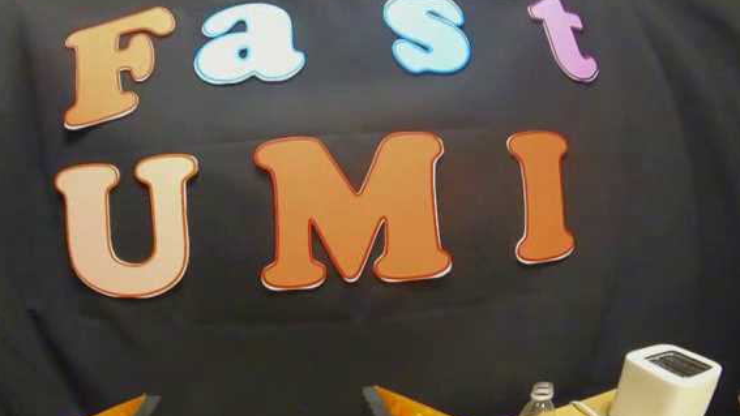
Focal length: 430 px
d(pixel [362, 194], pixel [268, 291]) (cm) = 23.6
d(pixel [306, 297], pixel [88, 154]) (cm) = 49.1
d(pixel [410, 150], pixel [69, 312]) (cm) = 70.3
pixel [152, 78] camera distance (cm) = 64.3
